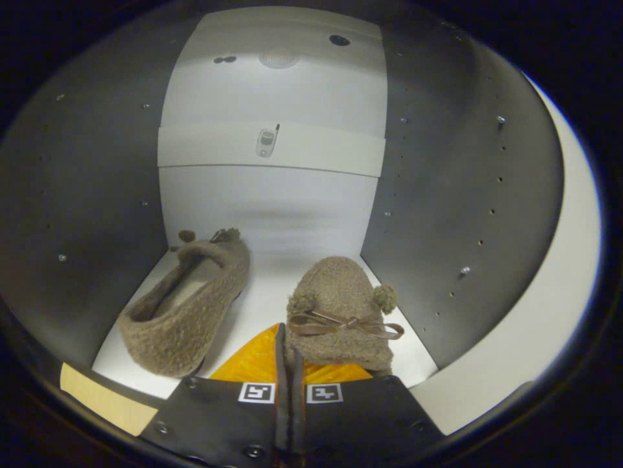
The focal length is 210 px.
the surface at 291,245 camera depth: 34.2 cm
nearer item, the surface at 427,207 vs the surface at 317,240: the surface at 427,207
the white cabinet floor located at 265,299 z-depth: 21.8 cm
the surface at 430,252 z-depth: 18.7 cm
